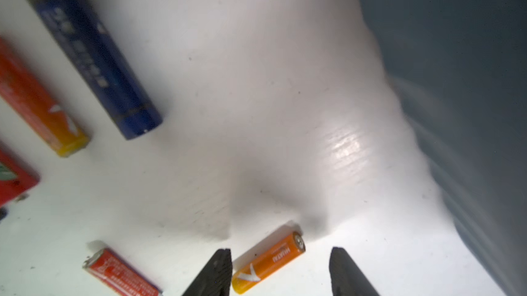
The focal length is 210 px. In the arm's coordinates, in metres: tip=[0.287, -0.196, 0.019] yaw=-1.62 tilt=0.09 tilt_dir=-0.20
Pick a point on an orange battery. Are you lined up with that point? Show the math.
Orange battery: pixel (268, 263)
Where the gripper would land: (283, 246)
Offset right in the image ≈ -0.008 m
Offset up in the image ≈ -0.008 m
Image right, in the arm's axes = (cos(yaw), sin(yaw)) = (cos(-1.62), sin(-1.62)) = (-0.049, -0.999)
Image up, in the arm's axes = (-sin(yaw), cos(yaw)) = (0.999, -0.049)
Move = offset right × image right + offset up × image up = -0.008 × (-0.049, -0.999) + (-0.008) × (0.999, -0.049) = (-0.008, 0.008) m
New position = tip + move = (0.287, -0.196) + (-0.008, 0.008) = (0.279, -0.188) m
Distance to move = √((-0.008)² + 0.008²) = 0.011 m
Lined up (within 0.02 m)? 0.011 < 0.02, so yes
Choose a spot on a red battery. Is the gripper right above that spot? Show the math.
Red battery: pixel (123, 279)
Where the gripper would land: (283, 246)
Offset right in the image ≈ -0.081 m
Offset up in the image ≈ -0.017 m
Image right, in the arm's axes = (cos(yaw), sin(yaw)) = (cos(-1.62), sin(-1.62)) = (-0.049, -0.999)
Image up, in the arm's axes = (-sin(yaw), cos(yaw)) = (0.999, -0.049)
Move = offset right × image right + offset up × image up = -0.081 × (-0.049, -0.999) + (-0.017) × (0.999, -0.049) = (-0.013, 0.082) m
New position = tip + move = (0.287, -0.196) + (-0.013, 0.082) = (0.274, -0.114) m
Distance to move = √((-0.013)² + 0.082²) = 0.083 m
Lined up (within 0.02 m)? 0.083 ≥ 0.02, so no
